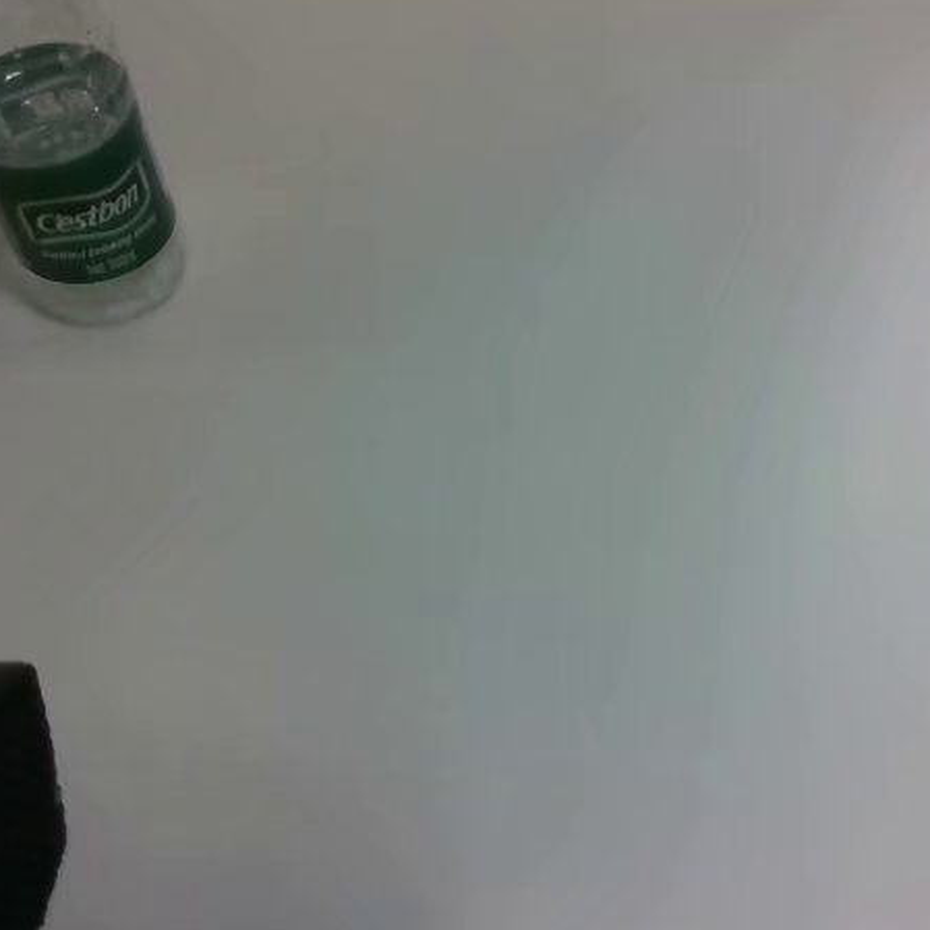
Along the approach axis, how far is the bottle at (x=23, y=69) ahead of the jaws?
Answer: 25.3 centimetres
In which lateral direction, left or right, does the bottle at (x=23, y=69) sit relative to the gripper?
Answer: left
